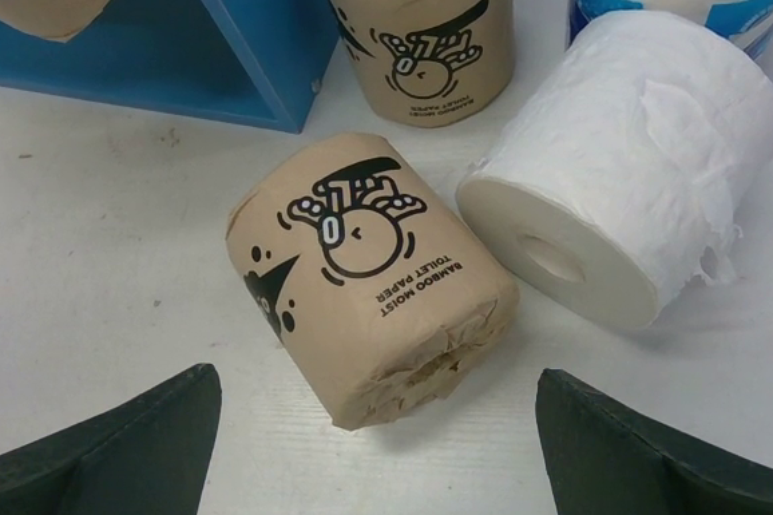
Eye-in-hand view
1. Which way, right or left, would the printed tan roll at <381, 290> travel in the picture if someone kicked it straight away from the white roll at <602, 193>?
left
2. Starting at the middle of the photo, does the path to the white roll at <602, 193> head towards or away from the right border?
towards
